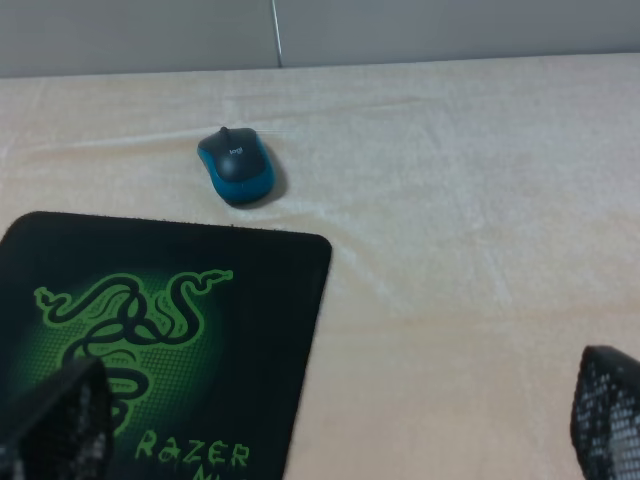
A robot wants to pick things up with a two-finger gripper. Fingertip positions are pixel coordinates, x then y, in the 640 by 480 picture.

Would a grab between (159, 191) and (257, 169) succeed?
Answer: No

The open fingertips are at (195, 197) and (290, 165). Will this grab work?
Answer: Yes

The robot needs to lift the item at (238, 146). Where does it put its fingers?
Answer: [[197, 183], [276, 157]]

